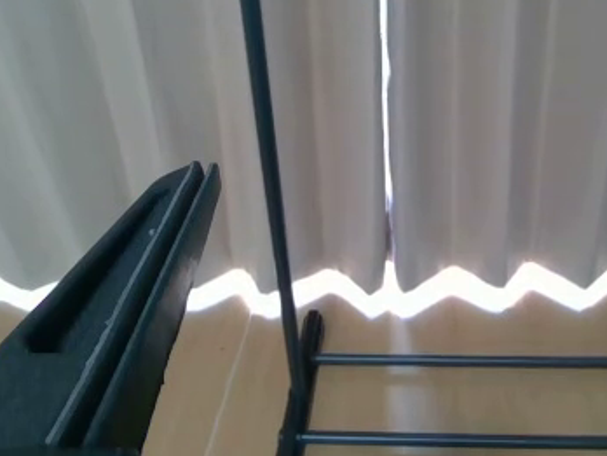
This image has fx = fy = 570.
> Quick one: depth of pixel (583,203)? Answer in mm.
about 971 mm
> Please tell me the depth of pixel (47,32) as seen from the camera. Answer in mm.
about 948 mm
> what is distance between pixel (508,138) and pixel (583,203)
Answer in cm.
about 20.0 cm
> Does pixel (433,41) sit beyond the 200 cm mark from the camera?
nope
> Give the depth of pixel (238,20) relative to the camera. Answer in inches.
about 34.3 in
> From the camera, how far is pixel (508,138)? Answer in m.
about 0.917 m
